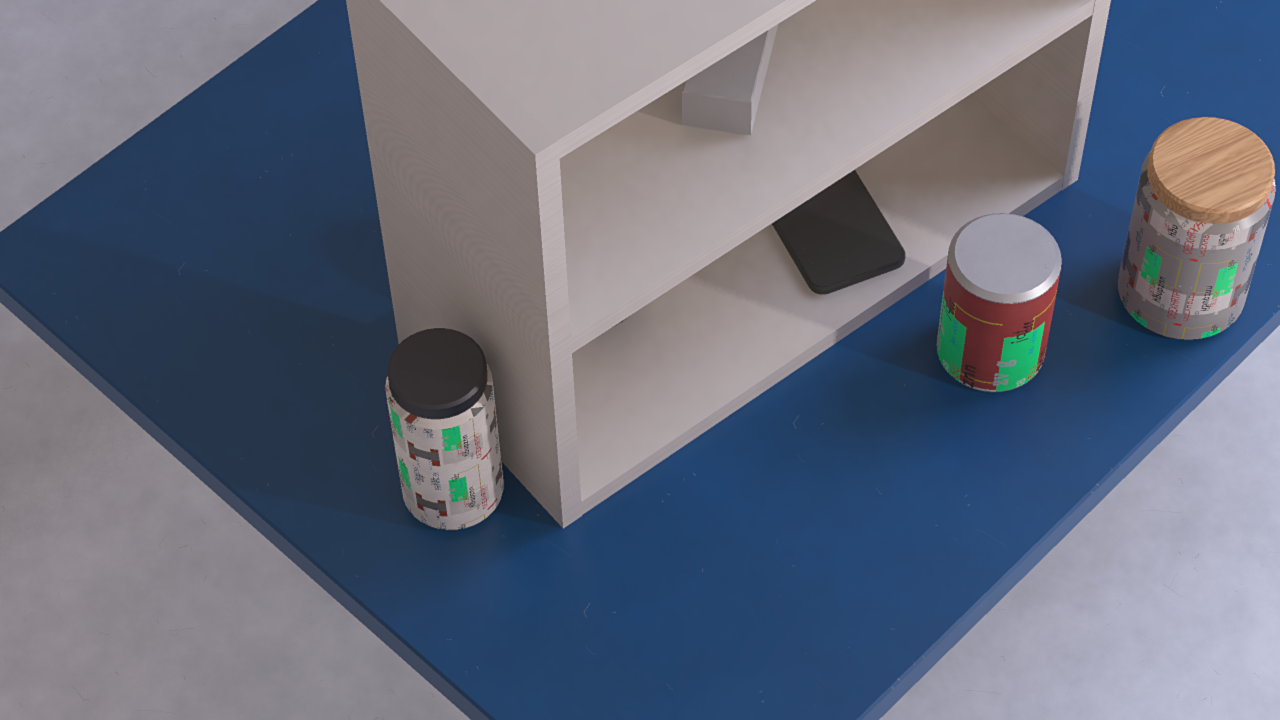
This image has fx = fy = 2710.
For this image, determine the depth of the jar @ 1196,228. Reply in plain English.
Around 176 centimetres.

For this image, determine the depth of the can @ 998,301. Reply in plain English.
Around 175 centimetres.

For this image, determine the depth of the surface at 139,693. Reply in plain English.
Around 243 centimetres.

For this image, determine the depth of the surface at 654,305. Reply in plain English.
Around 187 centimetres.

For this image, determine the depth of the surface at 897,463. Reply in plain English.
Around 181 centimetres.

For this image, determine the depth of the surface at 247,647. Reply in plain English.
Around 246 centimetres.

